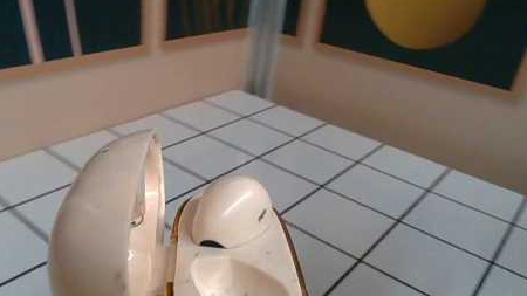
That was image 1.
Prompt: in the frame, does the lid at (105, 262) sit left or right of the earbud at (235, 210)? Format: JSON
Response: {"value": "left"}

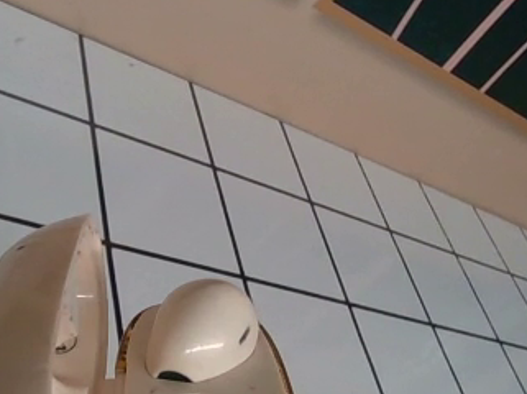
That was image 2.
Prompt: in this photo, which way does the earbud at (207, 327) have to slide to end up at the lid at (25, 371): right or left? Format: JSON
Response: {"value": "left"}

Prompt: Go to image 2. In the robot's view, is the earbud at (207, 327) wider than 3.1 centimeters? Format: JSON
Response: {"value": false}

